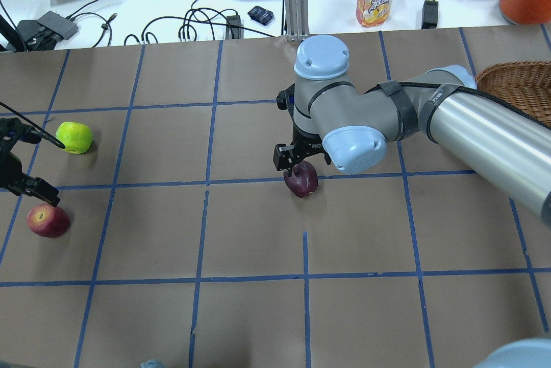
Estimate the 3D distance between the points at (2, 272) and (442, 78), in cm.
100.8
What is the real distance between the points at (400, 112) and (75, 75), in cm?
102.2
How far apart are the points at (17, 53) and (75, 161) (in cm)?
48.5
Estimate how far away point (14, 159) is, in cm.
66.0
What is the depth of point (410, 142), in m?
0.909
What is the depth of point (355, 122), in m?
0.461
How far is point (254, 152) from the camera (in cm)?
92.1
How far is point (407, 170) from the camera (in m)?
0.877
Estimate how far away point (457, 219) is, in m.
0.823
